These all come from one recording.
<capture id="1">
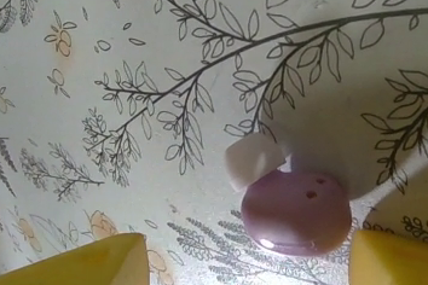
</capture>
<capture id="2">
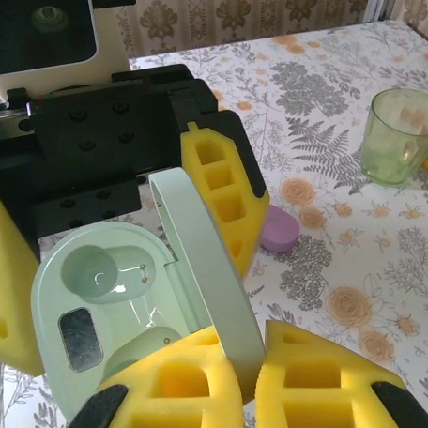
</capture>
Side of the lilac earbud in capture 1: right.
